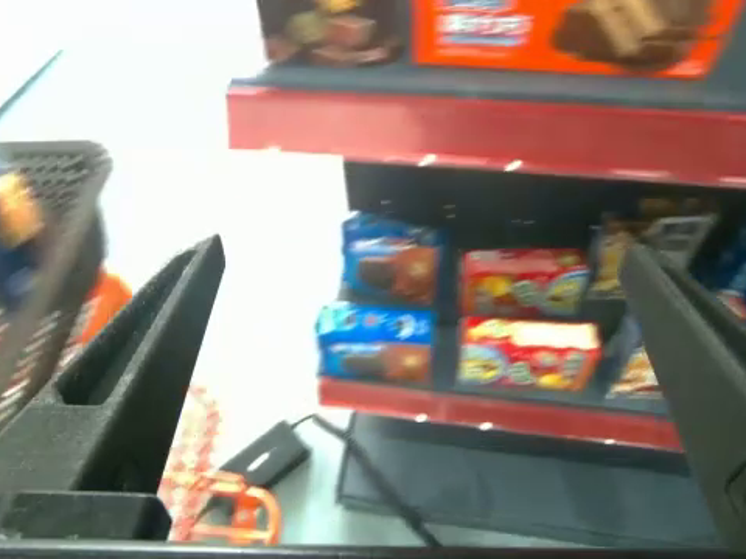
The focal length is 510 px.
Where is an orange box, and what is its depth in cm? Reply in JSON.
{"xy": [614, 38], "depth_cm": 28.6}
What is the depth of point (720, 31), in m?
0.283
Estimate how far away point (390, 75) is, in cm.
30.3
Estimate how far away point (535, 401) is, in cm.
58.0
